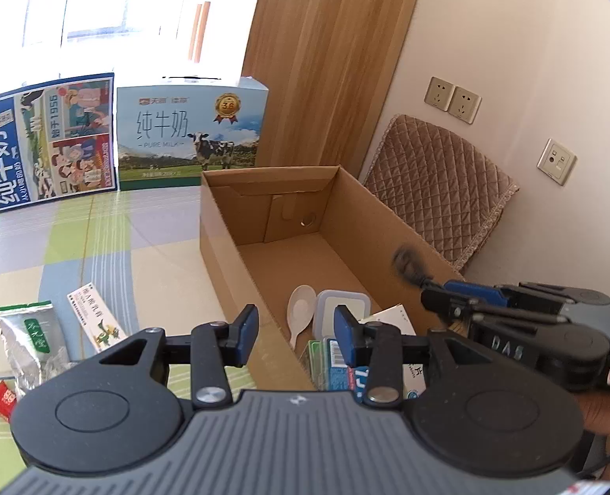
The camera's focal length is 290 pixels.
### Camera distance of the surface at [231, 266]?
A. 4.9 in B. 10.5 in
B. 10.5 in

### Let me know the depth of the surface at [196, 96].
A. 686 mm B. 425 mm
B. 425 mm

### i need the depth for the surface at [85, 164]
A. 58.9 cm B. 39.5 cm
B. 39.5 cm

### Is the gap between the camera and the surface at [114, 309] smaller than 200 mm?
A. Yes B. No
B. No

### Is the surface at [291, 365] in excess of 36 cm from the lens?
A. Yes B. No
B. No

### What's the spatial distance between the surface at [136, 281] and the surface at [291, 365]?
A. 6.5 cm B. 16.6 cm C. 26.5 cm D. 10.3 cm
C. 26.5 cm

